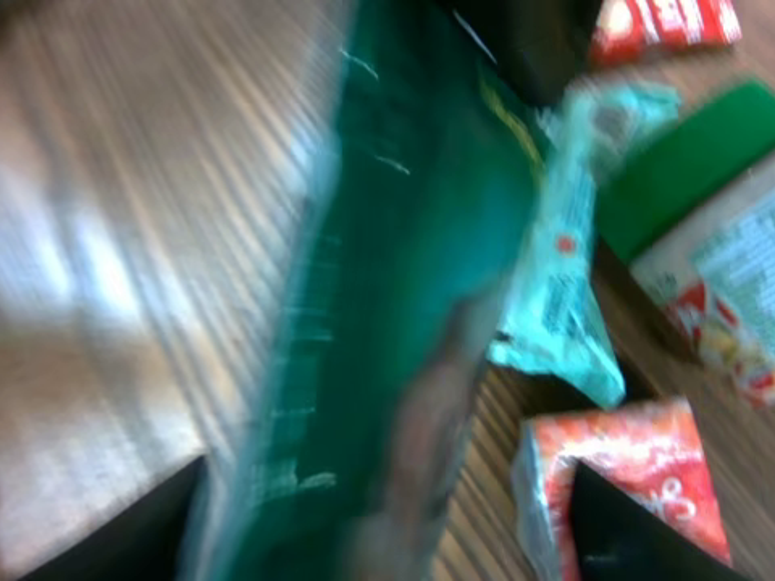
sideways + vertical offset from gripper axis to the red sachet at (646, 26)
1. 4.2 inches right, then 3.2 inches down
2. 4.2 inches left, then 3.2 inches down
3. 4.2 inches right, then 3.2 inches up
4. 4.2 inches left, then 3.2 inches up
3
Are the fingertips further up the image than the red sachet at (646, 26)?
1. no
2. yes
1
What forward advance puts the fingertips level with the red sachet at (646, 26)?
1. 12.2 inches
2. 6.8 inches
2
